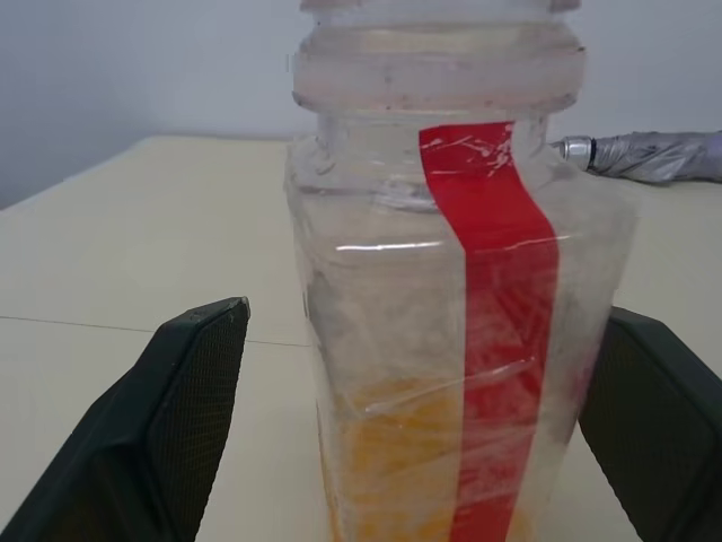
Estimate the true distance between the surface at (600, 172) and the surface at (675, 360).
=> Approximately 0.435 m.
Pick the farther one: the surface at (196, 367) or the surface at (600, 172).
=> The surface at (600, 172).
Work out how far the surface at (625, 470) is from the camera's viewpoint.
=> Approximately 0.073 m.
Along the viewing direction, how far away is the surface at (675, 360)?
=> Approximately 0.067 m.
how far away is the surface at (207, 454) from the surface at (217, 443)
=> Approximately 0.005 m.
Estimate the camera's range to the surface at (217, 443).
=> Approximately 0.077 m.
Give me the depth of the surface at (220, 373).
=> Approximately 0.081 m.
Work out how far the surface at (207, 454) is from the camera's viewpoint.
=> Approximately 0.072 m.
